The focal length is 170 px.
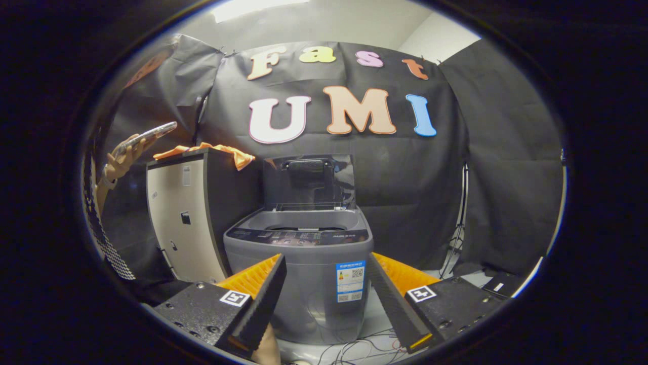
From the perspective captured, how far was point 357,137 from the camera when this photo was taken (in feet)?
2.136

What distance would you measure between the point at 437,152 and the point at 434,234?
486mm

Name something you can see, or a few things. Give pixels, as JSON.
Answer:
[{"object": "tall cabinet", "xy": [187, 218]}, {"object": "phone", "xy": [149, 134]}, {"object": "washing machine", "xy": [298, 284]}]

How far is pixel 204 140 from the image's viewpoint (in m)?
0.634

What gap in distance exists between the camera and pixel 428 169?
0.677 m

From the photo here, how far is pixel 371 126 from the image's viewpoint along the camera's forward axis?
25.66 inches

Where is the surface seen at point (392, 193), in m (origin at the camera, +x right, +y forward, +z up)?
(0.275, 0.677, -0.023)

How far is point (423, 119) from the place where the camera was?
0.658 metres

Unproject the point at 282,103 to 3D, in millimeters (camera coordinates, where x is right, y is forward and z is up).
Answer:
(-210, 640, 445)

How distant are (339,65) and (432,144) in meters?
0.665

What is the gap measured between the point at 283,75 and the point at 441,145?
2.947 feet

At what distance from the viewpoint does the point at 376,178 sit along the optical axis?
2.186 feet

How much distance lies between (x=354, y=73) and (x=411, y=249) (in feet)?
3.484

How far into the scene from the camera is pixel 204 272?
0.297m

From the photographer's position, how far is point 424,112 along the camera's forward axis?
65.6 cm
